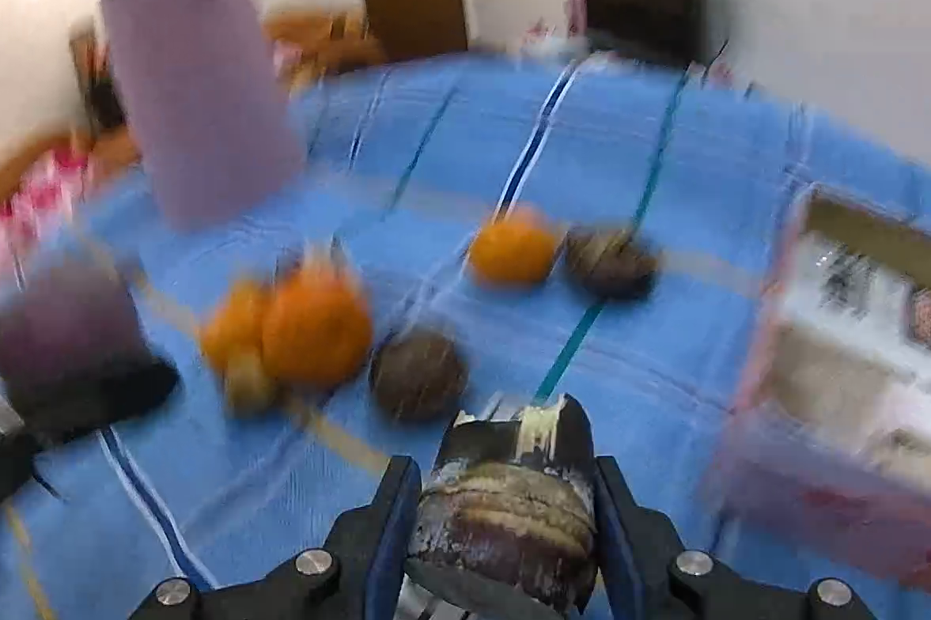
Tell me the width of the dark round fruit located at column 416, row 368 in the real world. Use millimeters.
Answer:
Approximately 38mm.
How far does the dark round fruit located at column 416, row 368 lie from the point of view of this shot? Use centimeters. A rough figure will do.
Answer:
Somewhere near 18cm.
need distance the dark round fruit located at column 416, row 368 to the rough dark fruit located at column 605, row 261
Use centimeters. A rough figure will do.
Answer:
10cm or so.
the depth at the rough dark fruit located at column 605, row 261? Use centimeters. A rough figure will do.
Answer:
Estimated at 21cm.
